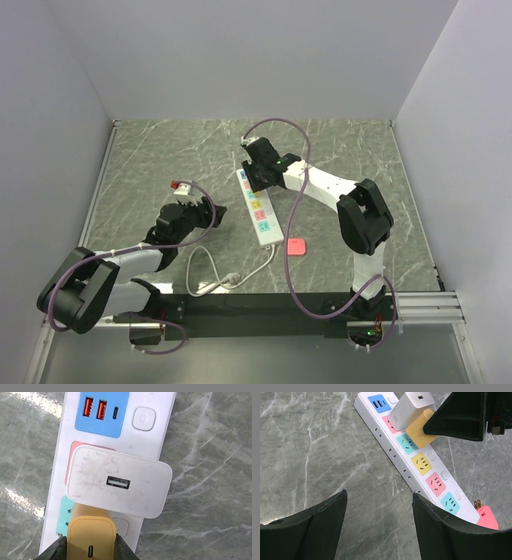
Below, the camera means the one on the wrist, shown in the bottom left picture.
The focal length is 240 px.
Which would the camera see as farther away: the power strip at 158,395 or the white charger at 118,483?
power strip

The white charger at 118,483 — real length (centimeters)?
5.4

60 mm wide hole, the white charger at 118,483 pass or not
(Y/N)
Y

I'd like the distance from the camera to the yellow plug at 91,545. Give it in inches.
5.3

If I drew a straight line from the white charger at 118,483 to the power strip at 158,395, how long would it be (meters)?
0.084

